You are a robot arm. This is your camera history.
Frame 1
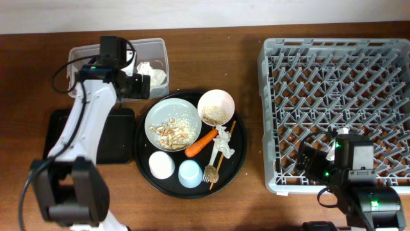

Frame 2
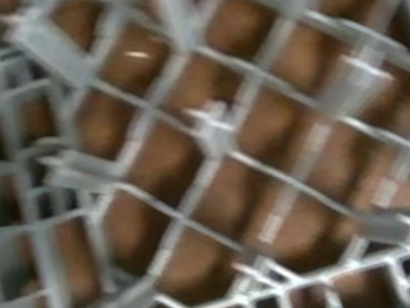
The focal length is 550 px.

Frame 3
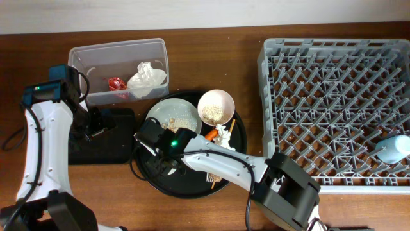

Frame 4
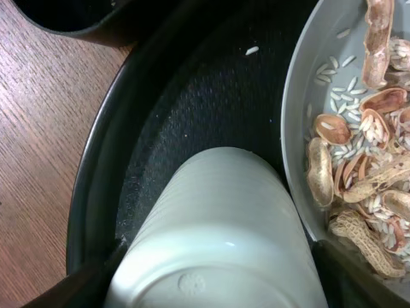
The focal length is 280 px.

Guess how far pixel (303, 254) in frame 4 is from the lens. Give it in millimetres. 75mm
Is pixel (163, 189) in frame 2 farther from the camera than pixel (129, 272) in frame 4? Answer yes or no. Yes
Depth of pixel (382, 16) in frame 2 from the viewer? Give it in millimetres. 263mm
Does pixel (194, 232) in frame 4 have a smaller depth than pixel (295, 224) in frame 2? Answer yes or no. Yes
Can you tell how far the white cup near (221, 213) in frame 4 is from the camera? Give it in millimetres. 75mm
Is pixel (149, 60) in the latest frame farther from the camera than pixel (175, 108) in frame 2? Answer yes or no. No
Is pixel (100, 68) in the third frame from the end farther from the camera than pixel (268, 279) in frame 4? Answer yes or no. Yes
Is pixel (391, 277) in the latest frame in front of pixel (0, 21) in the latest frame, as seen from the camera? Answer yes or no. Yes
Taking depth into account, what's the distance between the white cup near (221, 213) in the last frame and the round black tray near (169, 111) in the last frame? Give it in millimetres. 84mm
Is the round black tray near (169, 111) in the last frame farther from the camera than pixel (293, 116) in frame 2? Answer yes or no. No
